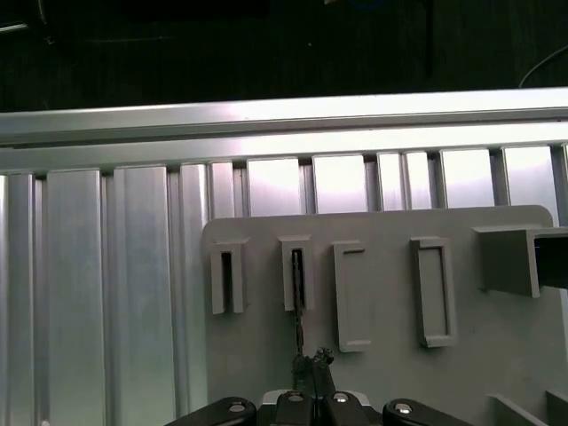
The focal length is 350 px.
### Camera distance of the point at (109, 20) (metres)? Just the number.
1.005

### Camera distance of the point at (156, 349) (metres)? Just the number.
0.201

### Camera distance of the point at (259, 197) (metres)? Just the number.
0.209

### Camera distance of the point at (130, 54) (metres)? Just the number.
1.000

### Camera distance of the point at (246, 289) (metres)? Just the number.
0.193

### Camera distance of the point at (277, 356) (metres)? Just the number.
0.198

